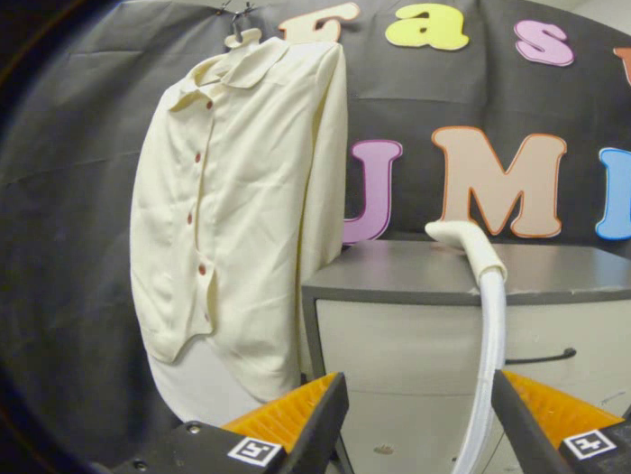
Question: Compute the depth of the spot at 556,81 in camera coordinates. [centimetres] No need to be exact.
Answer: 48 cm.

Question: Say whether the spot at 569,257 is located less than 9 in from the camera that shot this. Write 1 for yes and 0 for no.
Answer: 0

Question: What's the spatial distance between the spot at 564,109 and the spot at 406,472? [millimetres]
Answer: 1016 mm.

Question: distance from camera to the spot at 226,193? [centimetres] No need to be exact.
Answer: 39 cm.

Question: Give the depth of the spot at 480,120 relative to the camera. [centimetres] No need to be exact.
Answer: 58 cm.

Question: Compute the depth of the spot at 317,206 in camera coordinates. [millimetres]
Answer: 379 mm.

